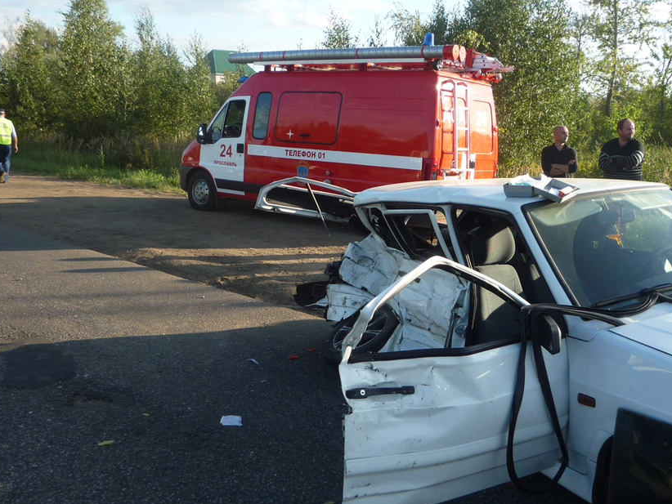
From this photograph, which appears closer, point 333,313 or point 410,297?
point 410,297

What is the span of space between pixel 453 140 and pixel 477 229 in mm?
6399

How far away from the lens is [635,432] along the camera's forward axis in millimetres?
1881

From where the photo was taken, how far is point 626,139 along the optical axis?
7060mm

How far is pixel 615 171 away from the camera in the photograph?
7.07 metres

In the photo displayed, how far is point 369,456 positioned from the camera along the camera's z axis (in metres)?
2.12

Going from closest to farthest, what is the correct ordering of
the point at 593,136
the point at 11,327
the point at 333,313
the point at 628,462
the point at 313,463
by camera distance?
the point at 628,462 < the point at 313,463 < the point at 333,313 < the point at 11,327 < the point at 593,136

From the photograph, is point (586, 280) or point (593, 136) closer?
point (586, 280)

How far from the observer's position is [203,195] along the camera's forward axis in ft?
40.4

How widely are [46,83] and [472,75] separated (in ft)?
69.4

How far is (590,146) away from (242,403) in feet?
90.2

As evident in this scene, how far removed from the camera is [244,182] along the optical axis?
11486 millimetres

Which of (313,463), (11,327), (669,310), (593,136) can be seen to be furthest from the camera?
(593,136)

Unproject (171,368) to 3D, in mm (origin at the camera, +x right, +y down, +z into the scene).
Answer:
(-1225, 872, 4390)

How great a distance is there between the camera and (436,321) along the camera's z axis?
3238 mm

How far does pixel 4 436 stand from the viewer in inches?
134

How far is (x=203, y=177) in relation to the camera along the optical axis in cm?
1226

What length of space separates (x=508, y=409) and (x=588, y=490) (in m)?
0.50

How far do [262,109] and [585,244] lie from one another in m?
9.03

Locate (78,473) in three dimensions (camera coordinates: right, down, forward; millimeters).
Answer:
(-1329, 1143, 3051)

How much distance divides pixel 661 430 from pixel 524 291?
1.26 meters

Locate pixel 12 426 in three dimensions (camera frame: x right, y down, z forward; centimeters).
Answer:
(-191, 104, 352)

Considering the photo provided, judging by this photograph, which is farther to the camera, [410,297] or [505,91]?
[505,91]
